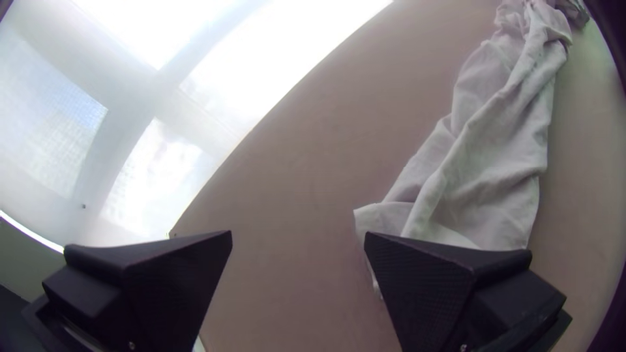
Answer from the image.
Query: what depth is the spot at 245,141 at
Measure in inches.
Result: about 15 in
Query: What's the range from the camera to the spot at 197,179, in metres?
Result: about 0.54 m
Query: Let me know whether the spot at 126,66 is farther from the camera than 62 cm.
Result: no
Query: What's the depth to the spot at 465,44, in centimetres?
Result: about 23 cm
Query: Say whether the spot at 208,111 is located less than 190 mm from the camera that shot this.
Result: no
